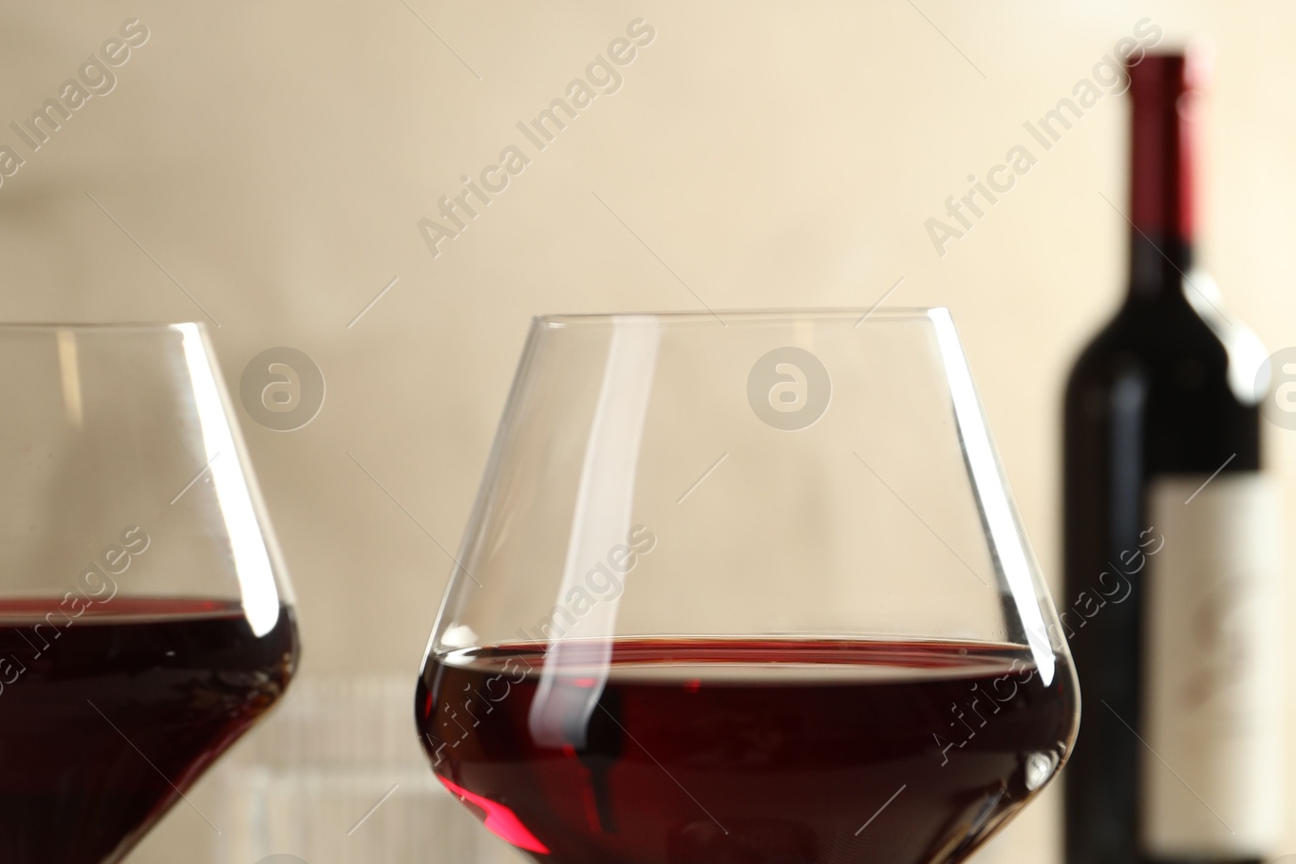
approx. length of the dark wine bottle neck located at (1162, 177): 0.083 meters
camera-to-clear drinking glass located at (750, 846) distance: 0.563 meters
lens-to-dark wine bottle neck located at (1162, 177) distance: 1.134 meters
